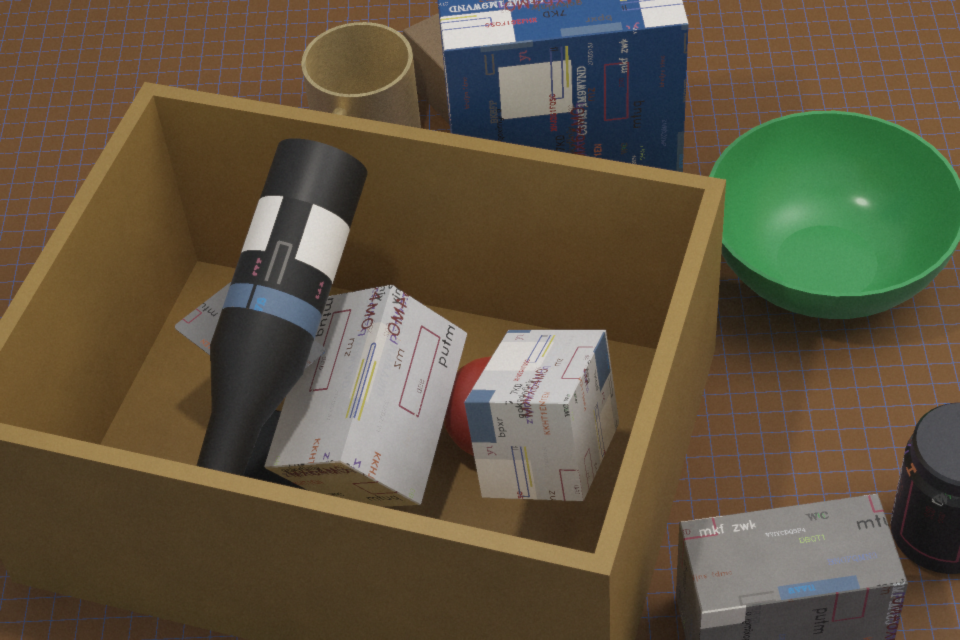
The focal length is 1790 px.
In this picture, how far from the camera is the spot at <843, 314>? Answer in centimeters.
121 cm
In this picture, how far from the camera is the bowl at <837, 213>? Answer in centimeters.
132 cm
In this picture, how far from the camera is the box at <543, 415>? Answer in centimeters.
104 cm
In this picture, how far from the camera is the spot at <421, 432>? Answer in centimeters.
114 cm
In this picture, how far from the camera is the spot at <196, 301>? Answer in centimeters.
131 cm
